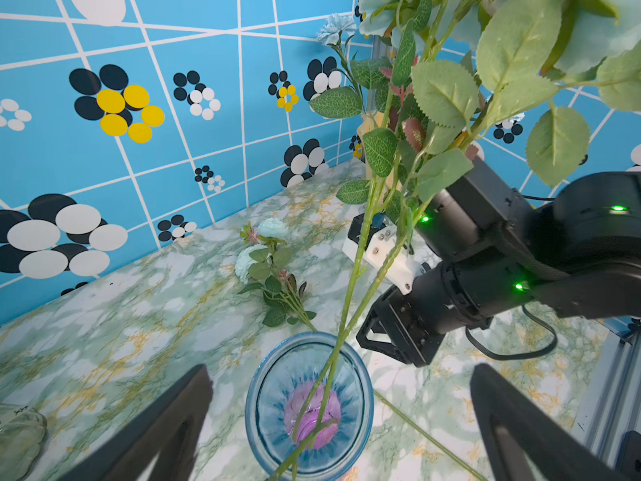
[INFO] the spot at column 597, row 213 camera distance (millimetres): 152
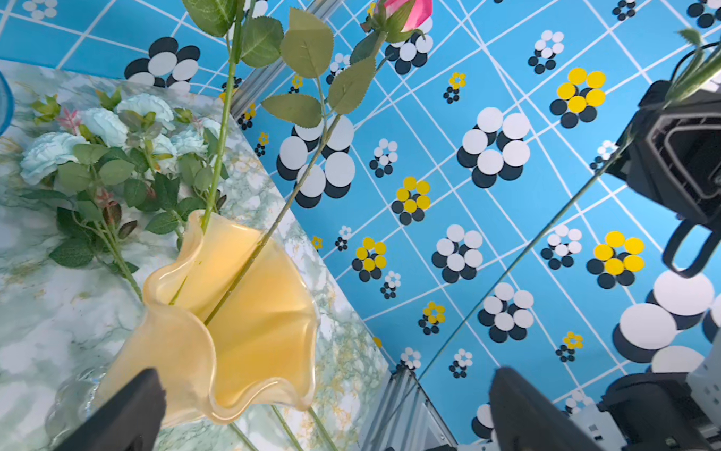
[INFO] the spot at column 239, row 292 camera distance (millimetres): 321
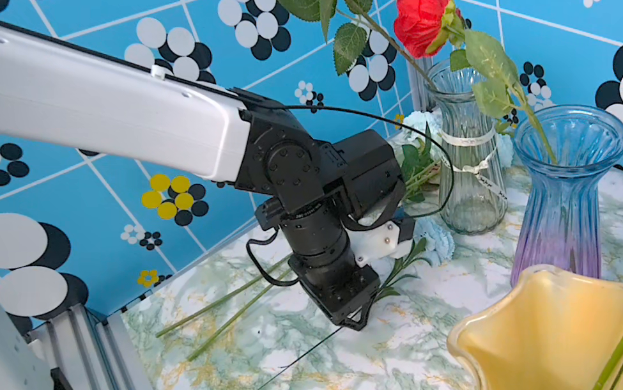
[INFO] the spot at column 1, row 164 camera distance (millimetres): 637
